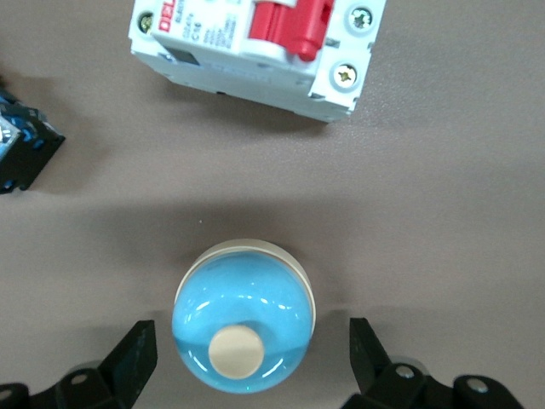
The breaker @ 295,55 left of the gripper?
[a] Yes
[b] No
b
